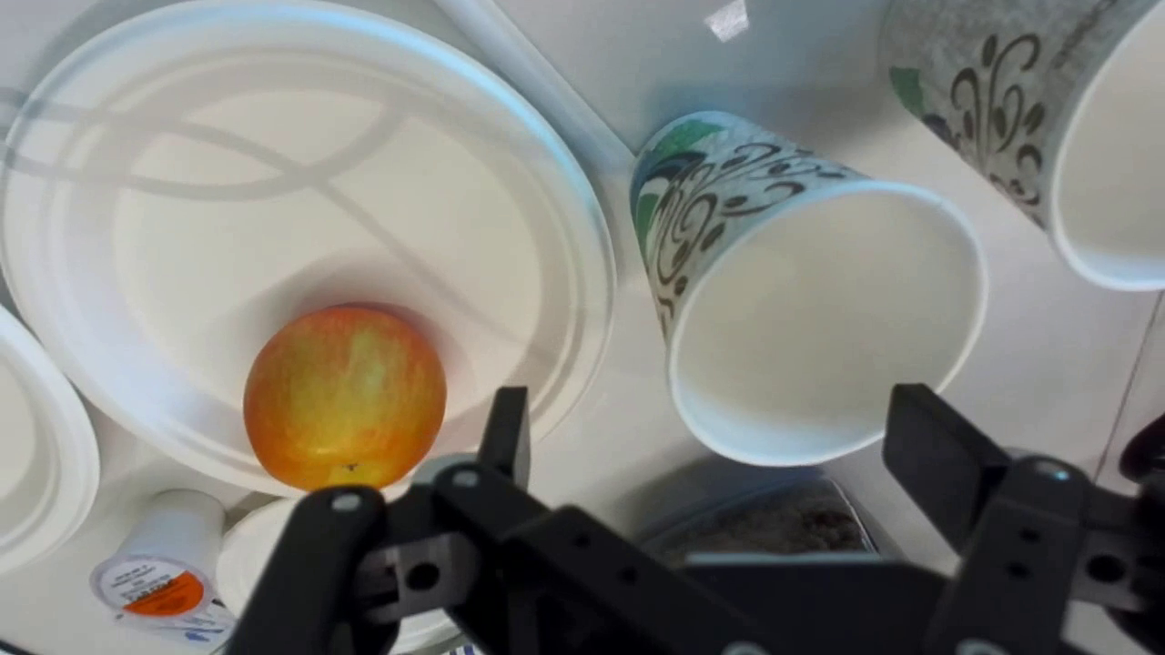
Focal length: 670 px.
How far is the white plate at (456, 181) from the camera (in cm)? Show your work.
Actual span ≈ 21.7 cm
Edges: (17, 305), (577, 162)
Span in pixels = sqrt((577 - 17)^2 + (305 - 162)^2) = 578 px
Distance = focal length * actual span / span in pixels = 670 * 21.7 / 578 = 25.2 cm
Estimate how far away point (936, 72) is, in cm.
20.0
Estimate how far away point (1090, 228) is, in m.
0.184
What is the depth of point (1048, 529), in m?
0.092
